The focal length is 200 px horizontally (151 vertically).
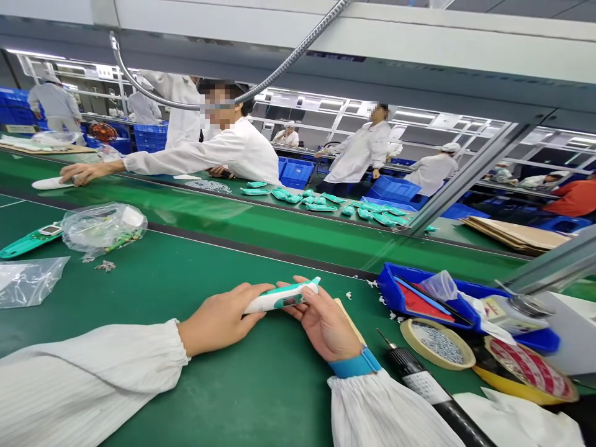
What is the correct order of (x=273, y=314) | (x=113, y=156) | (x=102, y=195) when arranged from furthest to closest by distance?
1. (x=113, y=156)
2. (x=102, y=195)
3. (x=273, y=314)

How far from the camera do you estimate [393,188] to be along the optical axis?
3.304 metres

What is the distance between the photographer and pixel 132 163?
54.7cm

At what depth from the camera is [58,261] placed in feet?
0.776

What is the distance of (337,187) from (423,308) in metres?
2.370

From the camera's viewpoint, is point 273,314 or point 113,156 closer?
point 273,314

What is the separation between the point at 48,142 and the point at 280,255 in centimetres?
132.3

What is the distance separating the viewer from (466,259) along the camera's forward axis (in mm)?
833

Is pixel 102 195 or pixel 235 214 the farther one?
pixel 235 214

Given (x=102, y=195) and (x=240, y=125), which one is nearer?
(x=102, y=195)

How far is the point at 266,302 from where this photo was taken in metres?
0.264

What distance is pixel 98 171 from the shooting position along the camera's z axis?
0.490 metres

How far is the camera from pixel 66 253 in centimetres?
26.6

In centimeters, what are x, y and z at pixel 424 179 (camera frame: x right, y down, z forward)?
(183.8, -89.7, 356.1)

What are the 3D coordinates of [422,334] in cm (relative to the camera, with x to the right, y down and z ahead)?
(19.4, 24.0, 38.6)

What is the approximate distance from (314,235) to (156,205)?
2.305 feet

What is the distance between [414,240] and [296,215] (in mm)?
458

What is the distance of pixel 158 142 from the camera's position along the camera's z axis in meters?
2.446

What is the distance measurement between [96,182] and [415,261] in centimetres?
119.9

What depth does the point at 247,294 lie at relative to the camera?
247mm

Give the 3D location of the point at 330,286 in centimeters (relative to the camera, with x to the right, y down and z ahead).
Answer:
(6.0, 16.5, 42.0)

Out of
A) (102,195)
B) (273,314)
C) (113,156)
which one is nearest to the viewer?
(273,314)

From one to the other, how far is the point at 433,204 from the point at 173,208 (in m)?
0.963
